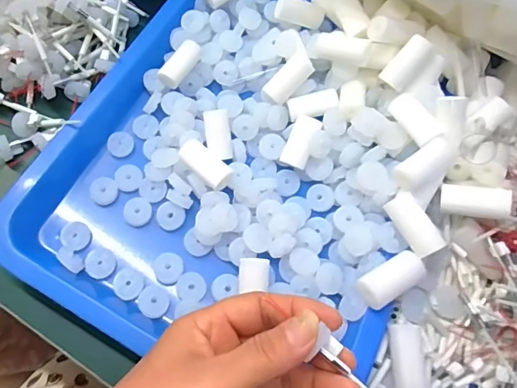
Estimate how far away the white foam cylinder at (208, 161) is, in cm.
32.8
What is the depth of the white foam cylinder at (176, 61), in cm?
37.2
